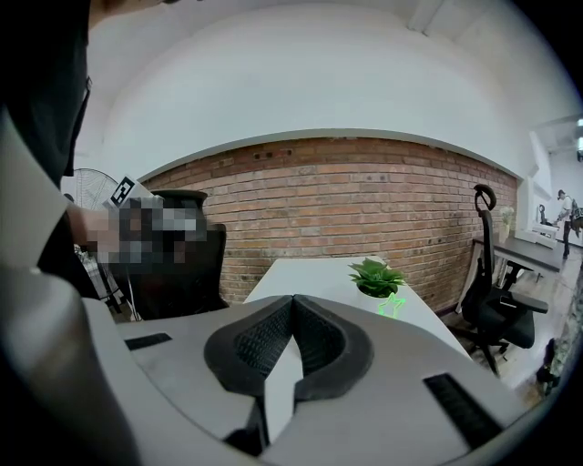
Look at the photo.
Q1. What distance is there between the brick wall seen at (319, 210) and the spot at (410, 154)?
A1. 71.8 cm

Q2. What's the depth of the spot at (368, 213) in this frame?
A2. 75.7 cm

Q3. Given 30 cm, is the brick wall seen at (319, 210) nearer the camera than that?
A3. no

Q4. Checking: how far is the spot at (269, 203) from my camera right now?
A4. 80.4 cm

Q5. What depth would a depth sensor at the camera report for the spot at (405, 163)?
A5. 67.6 cm

